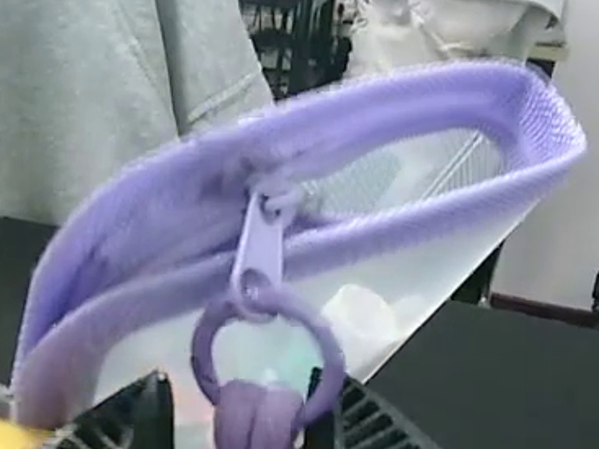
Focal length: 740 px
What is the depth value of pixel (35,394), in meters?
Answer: I'd say 0.137 meters.
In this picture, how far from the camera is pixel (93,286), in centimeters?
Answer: About 14.0 centimeters.
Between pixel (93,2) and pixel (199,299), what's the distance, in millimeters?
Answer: Close to 389 millimeters.
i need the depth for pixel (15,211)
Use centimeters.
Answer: Roughly 51.7 centimeters from the viewpoint.
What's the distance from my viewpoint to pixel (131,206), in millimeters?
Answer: Looks like 137 millimeters.
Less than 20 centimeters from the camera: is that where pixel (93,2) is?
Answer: no
